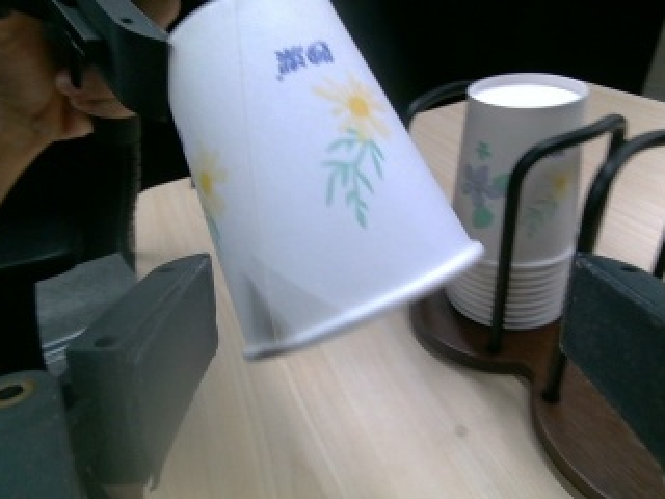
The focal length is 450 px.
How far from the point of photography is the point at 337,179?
0.311 ft

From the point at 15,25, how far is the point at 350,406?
22.7 cm

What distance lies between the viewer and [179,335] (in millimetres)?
79

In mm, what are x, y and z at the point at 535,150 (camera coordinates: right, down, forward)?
(80, -39, 174)

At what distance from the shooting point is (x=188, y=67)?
10.6 centimetres

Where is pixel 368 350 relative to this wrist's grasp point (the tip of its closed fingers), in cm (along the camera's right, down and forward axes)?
(0.9, 5.2, 15.6)

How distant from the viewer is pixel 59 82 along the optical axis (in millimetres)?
202

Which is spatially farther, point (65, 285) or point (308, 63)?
point (65, 285)

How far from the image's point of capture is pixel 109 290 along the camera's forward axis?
5.222 feet

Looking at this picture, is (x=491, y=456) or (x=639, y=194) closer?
(x=491, y=456)

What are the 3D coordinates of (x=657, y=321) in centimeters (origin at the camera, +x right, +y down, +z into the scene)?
(5.1, 1.1, 6.9)

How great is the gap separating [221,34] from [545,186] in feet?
0.53

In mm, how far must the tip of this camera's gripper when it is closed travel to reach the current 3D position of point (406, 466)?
134

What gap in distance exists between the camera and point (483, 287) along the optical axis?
23.9 centimetres

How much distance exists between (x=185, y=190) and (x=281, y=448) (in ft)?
1.12

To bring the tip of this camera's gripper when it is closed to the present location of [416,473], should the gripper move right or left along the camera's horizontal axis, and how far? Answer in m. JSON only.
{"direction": "right", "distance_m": 0.026}

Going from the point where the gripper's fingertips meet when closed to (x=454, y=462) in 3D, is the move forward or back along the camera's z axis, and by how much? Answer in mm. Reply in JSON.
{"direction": "forward", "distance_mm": 92}

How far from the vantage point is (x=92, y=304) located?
153.8 centimetres

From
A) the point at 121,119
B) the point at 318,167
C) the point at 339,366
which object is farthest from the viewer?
the point at 339,366

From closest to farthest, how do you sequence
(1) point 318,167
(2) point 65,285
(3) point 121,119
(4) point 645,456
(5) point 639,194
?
(1) point 318,167 → (4) point 645,456 → (3) point 121,119 → (5) point 639,194 → (2) point 65,285

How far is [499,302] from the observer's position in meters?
0.22

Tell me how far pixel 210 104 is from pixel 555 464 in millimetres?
200

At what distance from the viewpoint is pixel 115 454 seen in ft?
0.21

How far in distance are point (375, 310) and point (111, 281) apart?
5.724ft

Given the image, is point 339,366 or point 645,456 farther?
point 339,366

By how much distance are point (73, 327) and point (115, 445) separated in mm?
1613

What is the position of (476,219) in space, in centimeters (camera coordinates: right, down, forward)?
(7.3, -1.5, 22.5)
